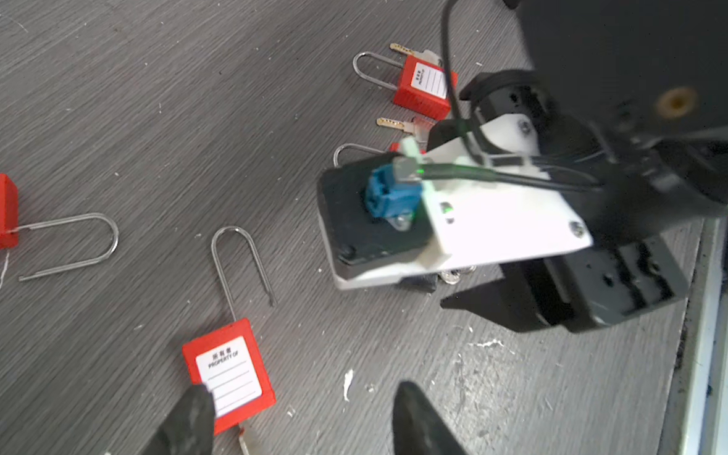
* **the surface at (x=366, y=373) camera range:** 269 mm
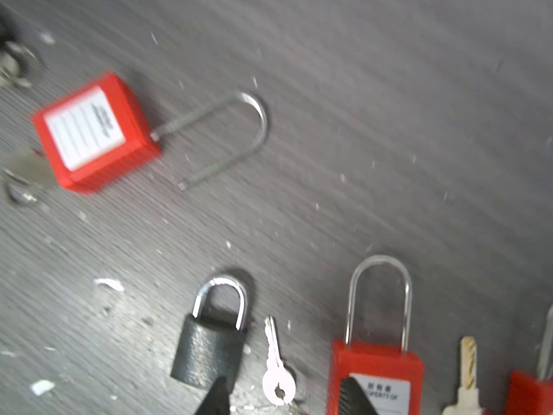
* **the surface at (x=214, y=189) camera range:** 163 mm
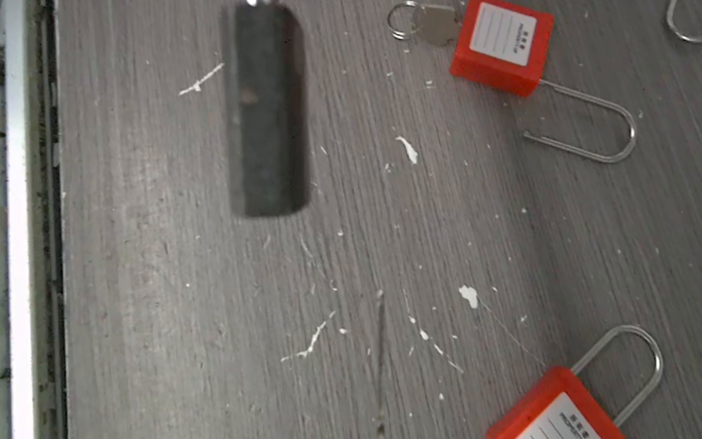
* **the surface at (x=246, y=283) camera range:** 264 mm
